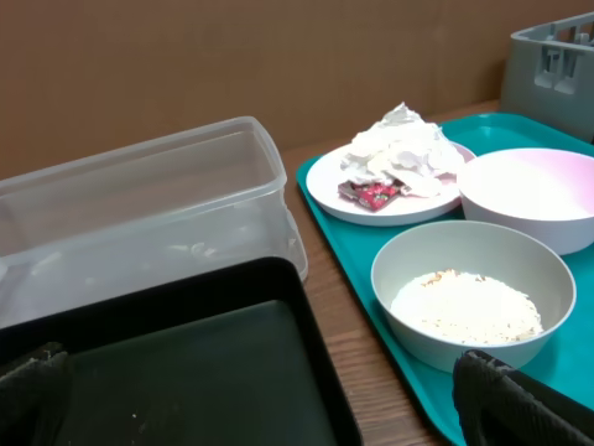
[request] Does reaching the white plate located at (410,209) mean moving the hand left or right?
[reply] Right
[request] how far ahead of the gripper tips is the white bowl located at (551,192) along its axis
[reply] 10.4 inches
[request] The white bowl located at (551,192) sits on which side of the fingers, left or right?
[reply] Right
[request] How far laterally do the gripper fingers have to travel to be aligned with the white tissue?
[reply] 5.8 inches right
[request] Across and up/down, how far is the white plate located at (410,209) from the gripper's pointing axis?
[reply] 5.9 inches right, 3.8 inches down
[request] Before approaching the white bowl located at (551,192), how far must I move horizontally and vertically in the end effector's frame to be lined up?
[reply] 10.1 inches right, 2.4 inches down
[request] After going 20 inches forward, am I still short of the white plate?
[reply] No
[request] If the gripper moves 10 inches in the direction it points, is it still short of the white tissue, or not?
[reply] Yes
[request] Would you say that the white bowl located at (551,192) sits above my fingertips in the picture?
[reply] Yes
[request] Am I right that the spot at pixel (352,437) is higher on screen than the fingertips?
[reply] No
